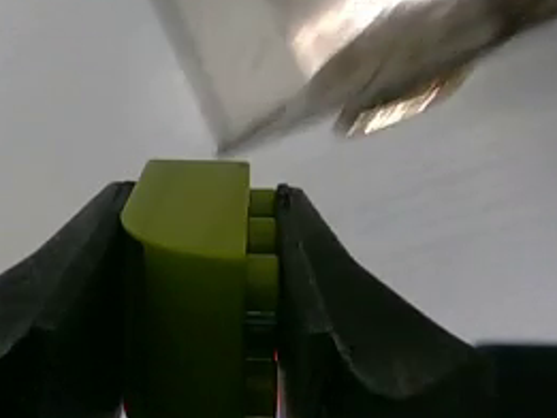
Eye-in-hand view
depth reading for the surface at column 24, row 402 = 2.8 inches
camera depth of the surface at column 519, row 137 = 9.7 inches
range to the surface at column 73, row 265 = 4.1 inches
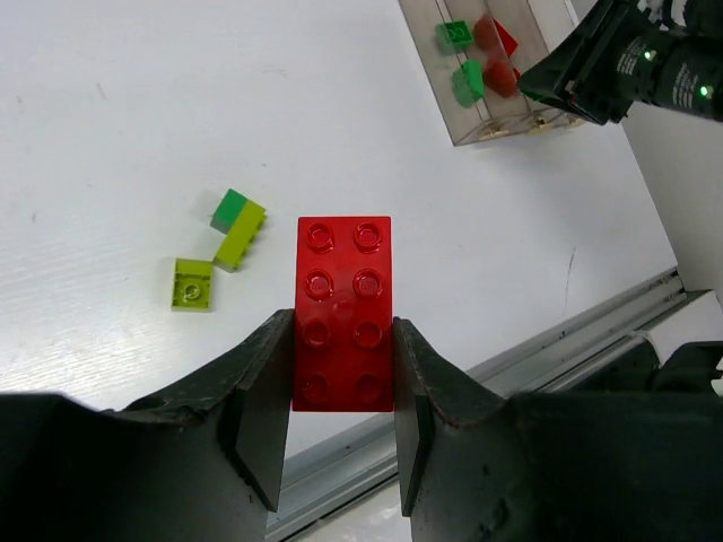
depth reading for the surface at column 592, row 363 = 23.4 inches
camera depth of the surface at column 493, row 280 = 21.4 inches
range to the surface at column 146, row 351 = 14.9 inches
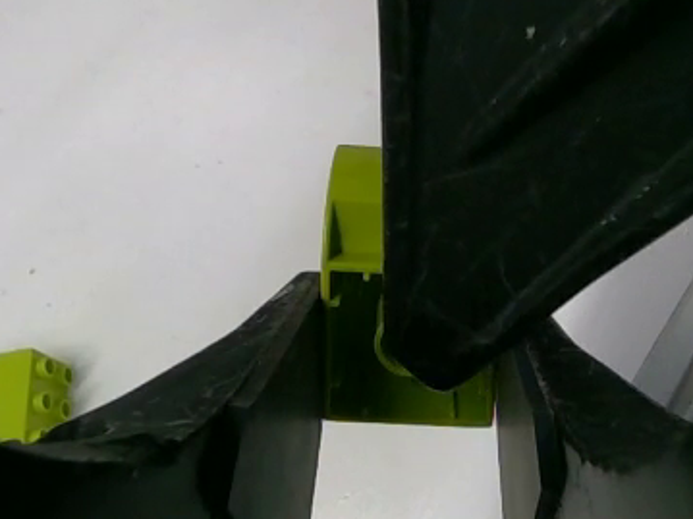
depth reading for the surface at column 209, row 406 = 3.4 inches
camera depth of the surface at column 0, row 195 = 17.2 inches
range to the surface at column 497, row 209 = 3.8 inches
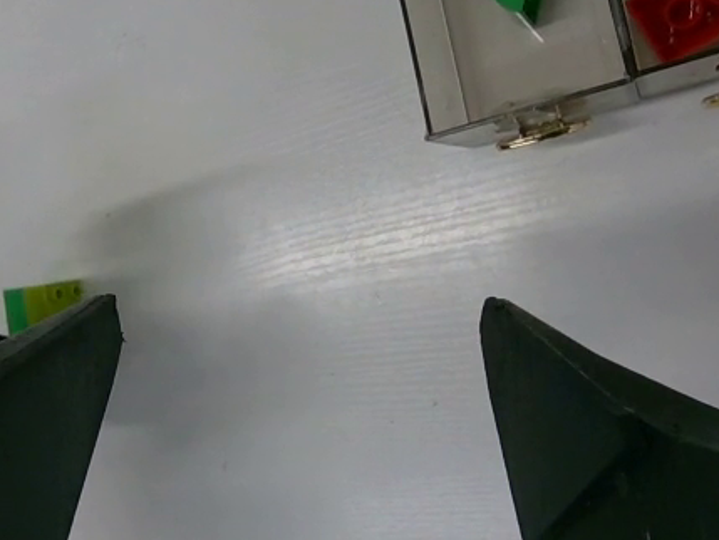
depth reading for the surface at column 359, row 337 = 14.1 inches
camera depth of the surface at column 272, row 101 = 14.5 inches
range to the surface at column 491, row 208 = 12.7 inches
